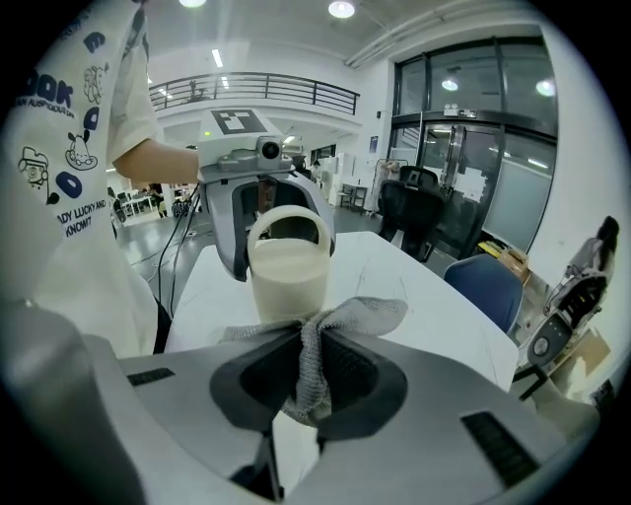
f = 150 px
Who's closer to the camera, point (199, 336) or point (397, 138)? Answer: point (199, 336)
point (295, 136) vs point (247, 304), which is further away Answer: point (295, 136)
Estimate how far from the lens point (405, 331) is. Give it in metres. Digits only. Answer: 0.24
